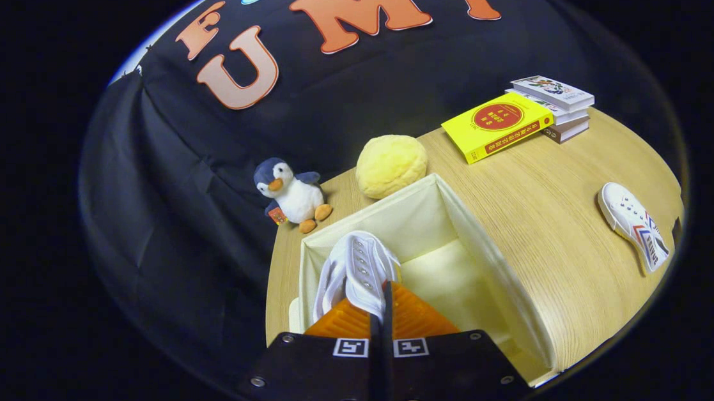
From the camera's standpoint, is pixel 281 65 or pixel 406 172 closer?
pixel 406 172

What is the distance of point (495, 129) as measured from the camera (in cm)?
36.6

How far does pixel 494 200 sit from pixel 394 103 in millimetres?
460

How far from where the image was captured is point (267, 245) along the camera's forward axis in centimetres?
92.0

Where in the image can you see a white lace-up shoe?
(356, 269)

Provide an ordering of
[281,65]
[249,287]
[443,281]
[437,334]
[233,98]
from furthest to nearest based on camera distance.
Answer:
[249,287] → [233,98] → [281,65] → [443,281] → [437,334]

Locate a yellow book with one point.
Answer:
[496, 126]

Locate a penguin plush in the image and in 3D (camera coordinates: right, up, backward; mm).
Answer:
(291,194), at (-166, 17, -510)

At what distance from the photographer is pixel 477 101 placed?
54.2cm

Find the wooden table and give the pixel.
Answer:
[559,215]

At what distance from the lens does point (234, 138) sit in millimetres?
693

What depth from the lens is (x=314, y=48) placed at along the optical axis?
0.444m

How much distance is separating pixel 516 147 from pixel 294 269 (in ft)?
2.031

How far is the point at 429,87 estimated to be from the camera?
0.529 meters

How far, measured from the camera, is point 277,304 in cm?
40.8

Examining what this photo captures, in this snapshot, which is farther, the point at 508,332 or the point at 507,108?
the point at 507,108

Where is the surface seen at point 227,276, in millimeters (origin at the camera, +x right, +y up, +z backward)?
(-562, -366, -717)

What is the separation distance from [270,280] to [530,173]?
0.670 metres

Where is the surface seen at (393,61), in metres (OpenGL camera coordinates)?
(0.092, 0.466, -0.476)

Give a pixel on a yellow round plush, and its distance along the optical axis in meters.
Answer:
(391, 165), 0.390 meters

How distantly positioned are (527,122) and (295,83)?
645mm

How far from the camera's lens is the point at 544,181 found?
0.271 meters

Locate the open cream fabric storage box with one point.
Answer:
(476, 241)
